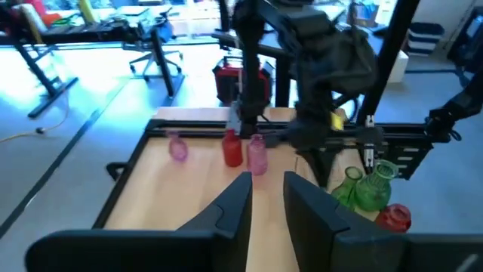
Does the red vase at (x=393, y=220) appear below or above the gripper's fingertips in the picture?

Below.

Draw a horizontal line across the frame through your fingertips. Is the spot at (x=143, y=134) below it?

No.

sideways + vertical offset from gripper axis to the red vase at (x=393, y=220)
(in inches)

Right: 10.3 inches, down: 9.3 inches.

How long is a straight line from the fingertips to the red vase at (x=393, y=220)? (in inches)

About 17.4 inches.

